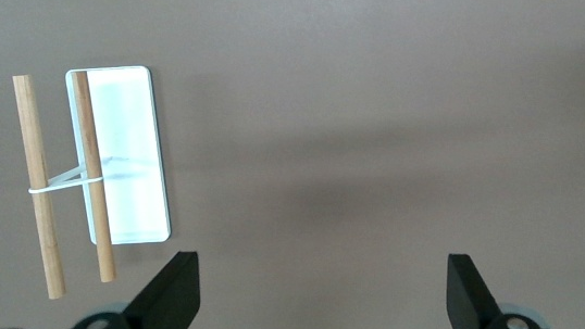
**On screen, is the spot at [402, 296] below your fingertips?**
yes

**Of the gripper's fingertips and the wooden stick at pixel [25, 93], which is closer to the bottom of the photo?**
the gripper's fingertips

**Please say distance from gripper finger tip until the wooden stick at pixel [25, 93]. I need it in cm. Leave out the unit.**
40.7

